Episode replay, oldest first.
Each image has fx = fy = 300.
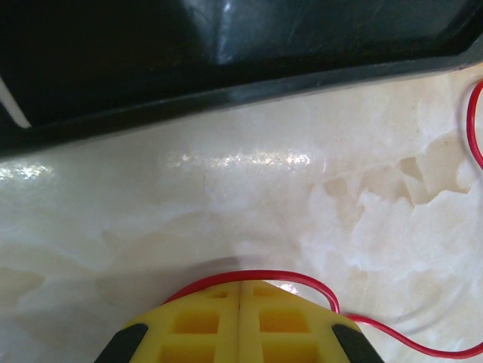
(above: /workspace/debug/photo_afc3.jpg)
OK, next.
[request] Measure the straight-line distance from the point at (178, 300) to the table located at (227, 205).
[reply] 1.1 inches
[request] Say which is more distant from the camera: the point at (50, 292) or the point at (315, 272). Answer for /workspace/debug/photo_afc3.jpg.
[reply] The point at (315, 272)
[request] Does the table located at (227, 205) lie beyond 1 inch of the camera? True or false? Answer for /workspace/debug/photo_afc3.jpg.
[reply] True
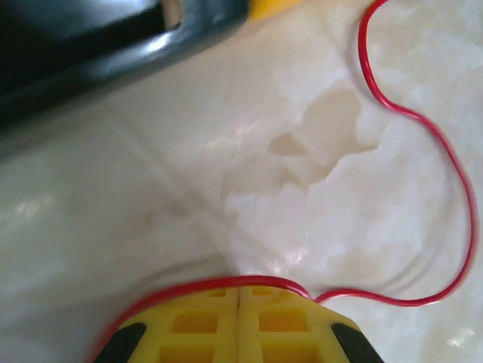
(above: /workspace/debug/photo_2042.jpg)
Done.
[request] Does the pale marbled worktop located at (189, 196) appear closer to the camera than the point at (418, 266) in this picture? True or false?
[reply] True
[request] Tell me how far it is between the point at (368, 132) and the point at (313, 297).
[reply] 2.5 inches
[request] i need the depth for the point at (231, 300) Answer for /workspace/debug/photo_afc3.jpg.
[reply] 2.9 inches
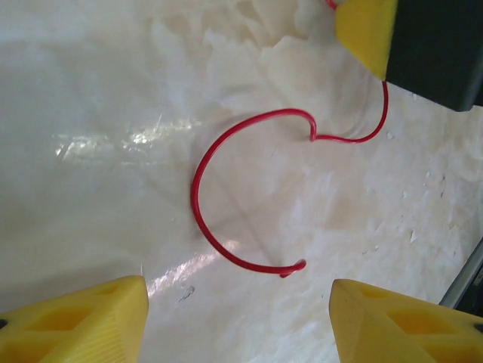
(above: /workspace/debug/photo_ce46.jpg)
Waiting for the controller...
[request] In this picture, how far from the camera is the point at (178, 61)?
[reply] 4.3 inches
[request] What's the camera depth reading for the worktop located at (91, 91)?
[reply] 3.6 inches
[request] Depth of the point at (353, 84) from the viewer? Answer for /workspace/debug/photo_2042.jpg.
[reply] 4.1 inches
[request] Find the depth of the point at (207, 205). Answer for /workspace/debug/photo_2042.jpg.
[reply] 3.4 inches
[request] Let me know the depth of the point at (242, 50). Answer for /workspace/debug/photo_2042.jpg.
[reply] 3.5 inches
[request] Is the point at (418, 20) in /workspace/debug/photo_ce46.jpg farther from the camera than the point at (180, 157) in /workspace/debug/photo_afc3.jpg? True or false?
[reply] True
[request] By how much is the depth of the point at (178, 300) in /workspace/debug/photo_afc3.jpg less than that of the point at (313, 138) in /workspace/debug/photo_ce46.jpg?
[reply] 3.3 inches
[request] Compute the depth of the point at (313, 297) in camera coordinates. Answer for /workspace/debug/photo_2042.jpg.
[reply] 4.2 inches
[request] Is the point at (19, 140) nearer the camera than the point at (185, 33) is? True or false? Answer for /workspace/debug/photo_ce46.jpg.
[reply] True
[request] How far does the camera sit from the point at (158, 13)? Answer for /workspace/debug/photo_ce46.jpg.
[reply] 4.1 inches
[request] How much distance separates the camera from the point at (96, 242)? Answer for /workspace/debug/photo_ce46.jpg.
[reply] 3.8 inches
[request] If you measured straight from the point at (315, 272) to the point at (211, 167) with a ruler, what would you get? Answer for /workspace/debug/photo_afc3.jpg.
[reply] 2.1 inches
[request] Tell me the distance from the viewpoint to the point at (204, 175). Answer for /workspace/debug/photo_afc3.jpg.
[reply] 3.3 inches
